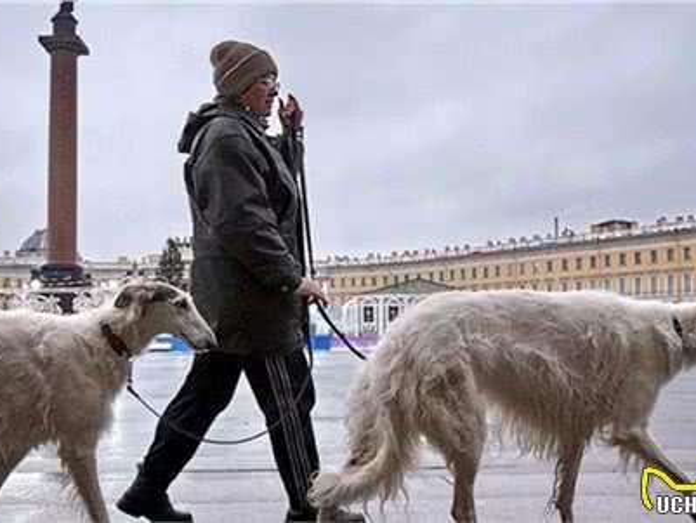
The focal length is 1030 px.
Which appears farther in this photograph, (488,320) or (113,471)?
(113,471)

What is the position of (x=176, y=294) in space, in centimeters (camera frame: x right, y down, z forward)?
(-92, 18, 551)

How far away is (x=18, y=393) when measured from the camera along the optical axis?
505 cm

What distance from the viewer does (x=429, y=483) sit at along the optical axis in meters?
7.25

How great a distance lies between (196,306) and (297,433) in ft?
2.88

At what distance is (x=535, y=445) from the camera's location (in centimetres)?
536

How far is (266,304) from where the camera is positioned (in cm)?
533

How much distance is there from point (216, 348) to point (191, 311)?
0.24 m

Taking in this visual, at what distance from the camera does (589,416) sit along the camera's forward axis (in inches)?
209

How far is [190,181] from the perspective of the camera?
5.52m

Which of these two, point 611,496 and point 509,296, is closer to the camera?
point 509,296

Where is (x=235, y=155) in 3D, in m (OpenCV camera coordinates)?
(-0.56, -0.53, 5.09)

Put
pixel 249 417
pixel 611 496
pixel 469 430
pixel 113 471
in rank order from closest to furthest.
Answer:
pixel 469 430, pixel 611 496, pixel 113 471, pixel 249 417

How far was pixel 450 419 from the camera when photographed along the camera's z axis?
4838 mm

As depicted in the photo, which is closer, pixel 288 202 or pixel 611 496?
pixel 288 202

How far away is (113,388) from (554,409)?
7.34 feet

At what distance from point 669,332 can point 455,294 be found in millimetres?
1238

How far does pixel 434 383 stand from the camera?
4.81 metres

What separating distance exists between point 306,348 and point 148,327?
0.90 metres

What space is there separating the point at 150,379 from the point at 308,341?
54.4ft

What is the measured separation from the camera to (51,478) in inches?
298

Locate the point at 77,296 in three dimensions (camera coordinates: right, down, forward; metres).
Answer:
(-12.67, 1.63, 47.59)

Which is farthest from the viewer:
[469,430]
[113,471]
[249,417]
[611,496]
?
[249,417]
